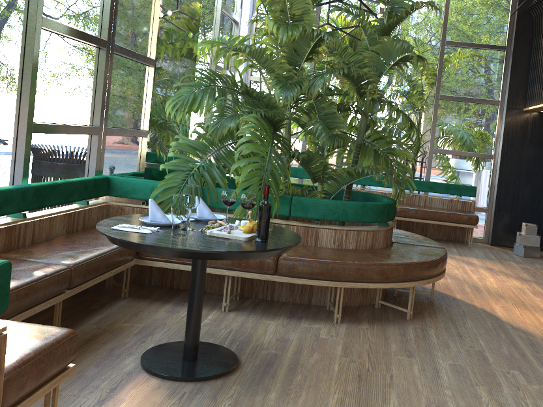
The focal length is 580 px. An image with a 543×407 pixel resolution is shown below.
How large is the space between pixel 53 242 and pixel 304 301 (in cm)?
188

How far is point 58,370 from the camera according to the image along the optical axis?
2.36 m

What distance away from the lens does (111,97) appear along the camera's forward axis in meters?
4.89

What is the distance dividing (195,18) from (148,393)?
12.3 feet

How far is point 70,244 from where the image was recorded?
12.9ft

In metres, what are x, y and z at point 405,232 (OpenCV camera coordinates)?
(1.33, 0.29, 5.71)

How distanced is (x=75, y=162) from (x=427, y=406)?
3180 millimetres

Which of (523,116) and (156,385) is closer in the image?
(156,385)

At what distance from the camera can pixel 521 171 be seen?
8.11 metres

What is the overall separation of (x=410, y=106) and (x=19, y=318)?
6.73m

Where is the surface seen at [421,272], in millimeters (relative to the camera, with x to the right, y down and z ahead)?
(1137, 529, 4346)

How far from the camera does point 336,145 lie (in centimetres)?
449

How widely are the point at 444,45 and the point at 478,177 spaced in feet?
6.72

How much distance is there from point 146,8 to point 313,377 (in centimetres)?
321

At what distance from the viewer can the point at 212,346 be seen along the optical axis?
359 centimetres

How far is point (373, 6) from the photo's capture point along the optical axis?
27.8 feet

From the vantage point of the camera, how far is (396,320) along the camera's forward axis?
4.41 m

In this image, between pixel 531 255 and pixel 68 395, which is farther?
pixel 531 255

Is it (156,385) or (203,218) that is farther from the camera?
(203,218)

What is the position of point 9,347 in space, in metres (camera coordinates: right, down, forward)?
(-0.92, 0.50, 2.22)

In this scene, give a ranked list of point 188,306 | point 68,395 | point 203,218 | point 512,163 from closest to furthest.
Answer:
point 68,395 → point 188,306 → point 203,218 → point 512,163

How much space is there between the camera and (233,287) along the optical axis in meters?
4.75

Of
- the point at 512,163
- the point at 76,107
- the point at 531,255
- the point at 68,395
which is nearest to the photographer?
the point at 68,395
